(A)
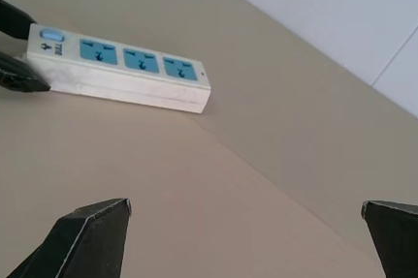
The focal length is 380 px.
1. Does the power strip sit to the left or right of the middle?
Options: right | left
left
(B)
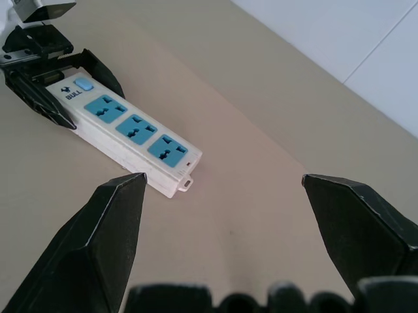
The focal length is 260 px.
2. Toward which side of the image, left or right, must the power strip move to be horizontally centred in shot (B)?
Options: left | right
right
